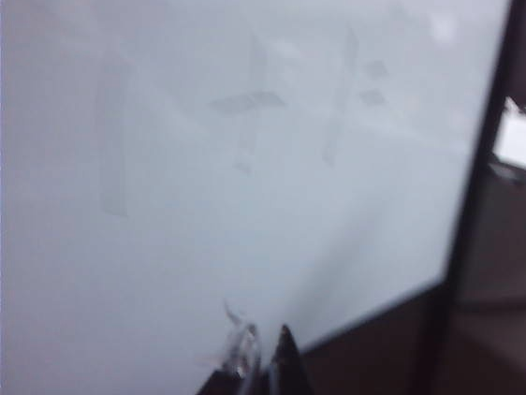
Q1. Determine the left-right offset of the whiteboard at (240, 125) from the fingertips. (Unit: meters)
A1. 0.046 m to the left

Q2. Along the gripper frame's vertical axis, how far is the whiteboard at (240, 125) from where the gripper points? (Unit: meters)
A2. 0.051 m down

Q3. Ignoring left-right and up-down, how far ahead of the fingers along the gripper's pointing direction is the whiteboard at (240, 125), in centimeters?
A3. 24.5 cm

